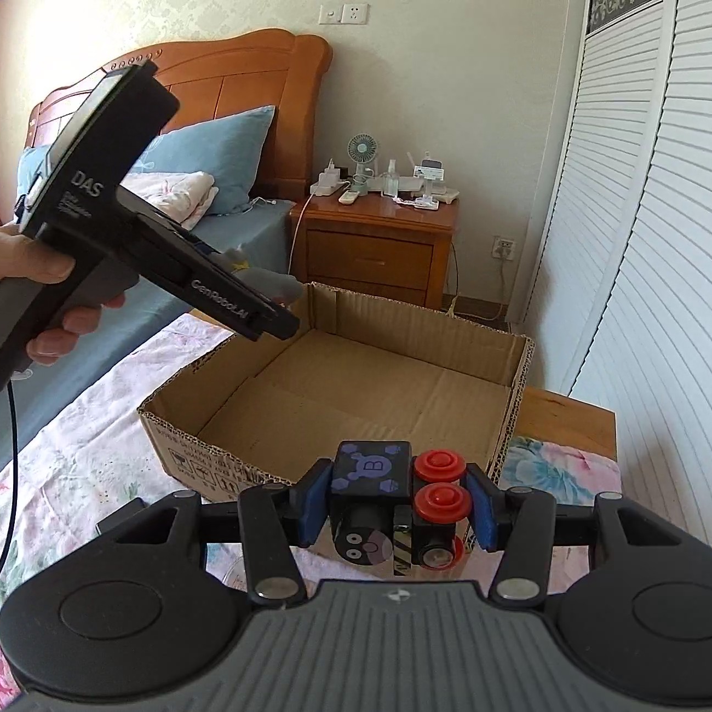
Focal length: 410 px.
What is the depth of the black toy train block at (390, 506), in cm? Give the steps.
True size ≈ 4.1 cm
Edges: (330, 499), (466, 516)
Size in the image = √((466 − 330)² + (516 − 499)²) = 137 px
Distance from the camera = focal length × true size / size in the image = 410 × 4.1 / 137 = 12.3 cm
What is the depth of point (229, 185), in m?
1.046
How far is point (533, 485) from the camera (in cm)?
32.8
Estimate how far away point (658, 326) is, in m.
0.475
